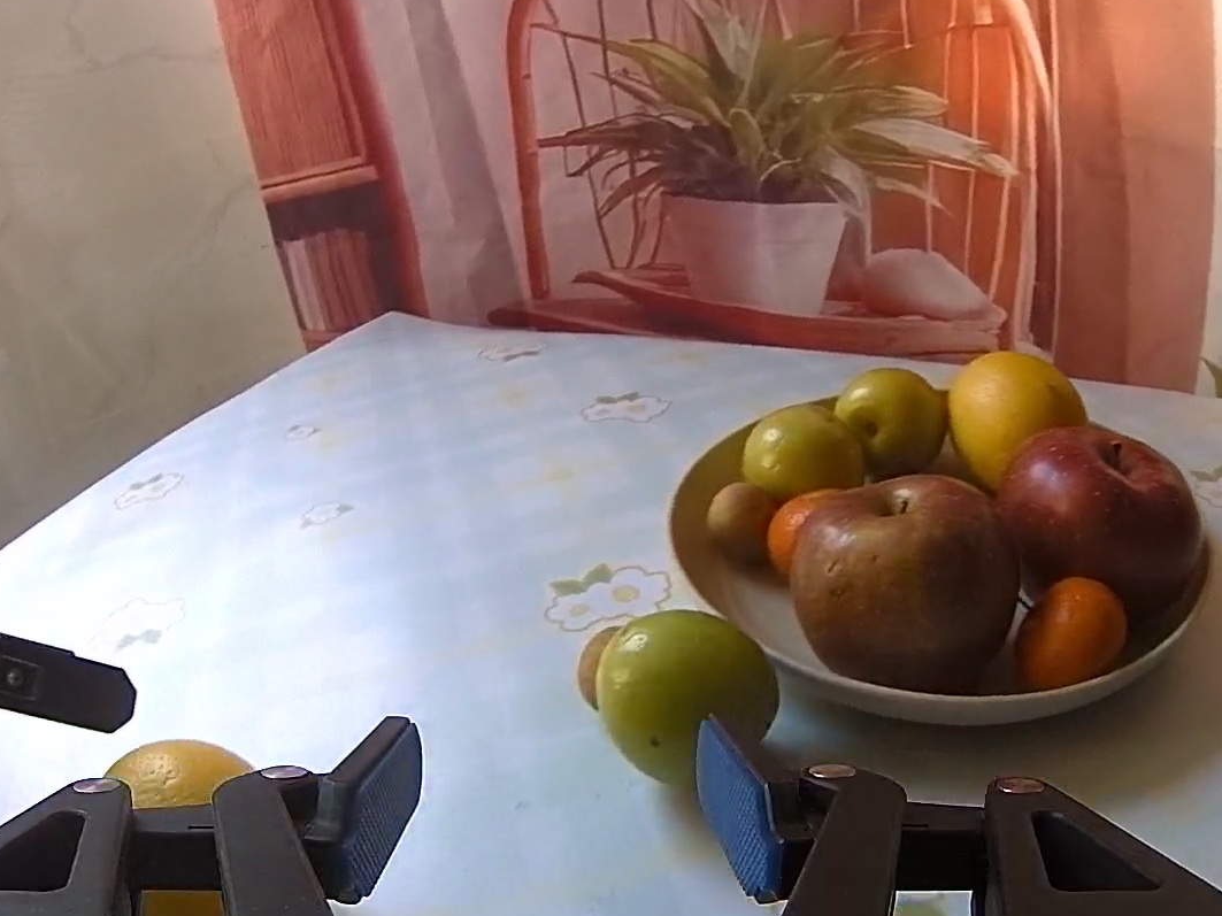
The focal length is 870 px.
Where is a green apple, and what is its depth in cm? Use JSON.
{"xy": [678, 669], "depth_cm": 20.7}
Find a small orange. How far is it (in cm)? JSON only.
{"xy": [1074, 632], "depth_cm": 19.7}
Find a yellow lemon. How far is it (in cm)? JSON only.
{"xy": [1004, 399], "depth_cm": 28.4}
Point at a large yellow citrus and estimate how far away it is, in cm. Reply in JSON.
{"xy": [174, 772], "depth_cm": 18.8}
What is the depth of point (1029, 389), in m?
0.279
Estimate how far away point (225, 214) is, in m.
0.952
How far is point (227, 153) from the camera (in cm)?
91.8
